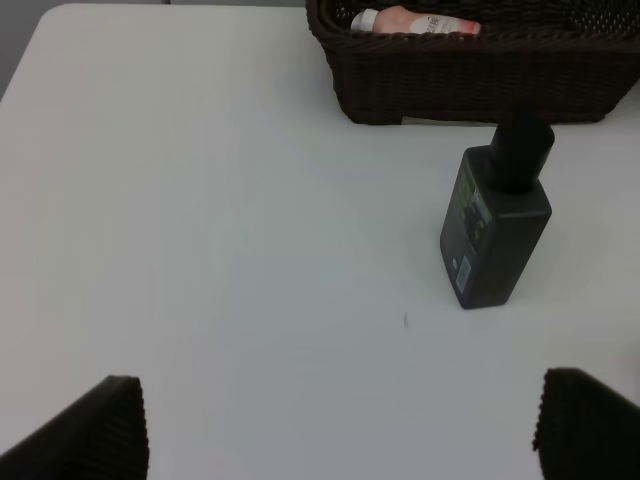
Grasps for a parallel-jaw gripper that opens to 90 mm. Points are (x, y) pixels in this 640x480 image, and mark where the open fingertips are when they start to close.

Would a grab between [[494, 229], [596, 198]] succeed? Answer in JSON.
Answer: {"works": false, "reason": "misses"}

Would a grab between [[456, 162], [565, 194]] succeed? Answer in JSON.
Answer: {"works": true}

